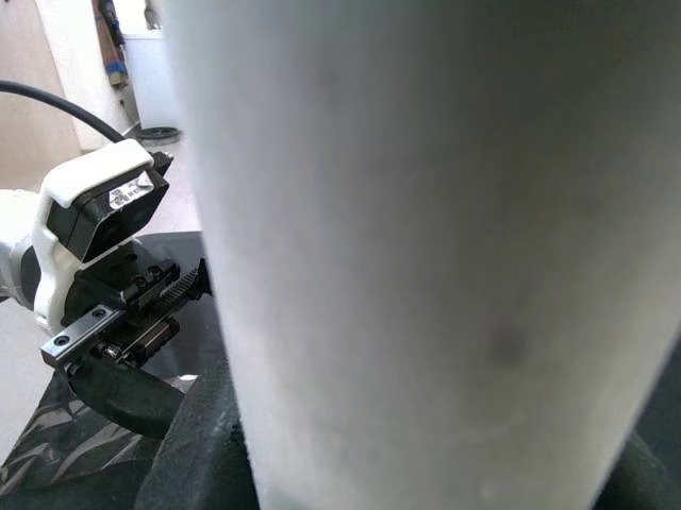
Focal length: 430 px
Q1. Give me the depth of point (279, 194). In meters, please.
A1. ~0.05 meters

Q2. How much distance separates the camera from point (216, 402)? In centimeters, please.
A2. ~7 centimeters

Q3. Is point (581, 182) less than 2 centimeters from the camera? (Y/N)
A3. N

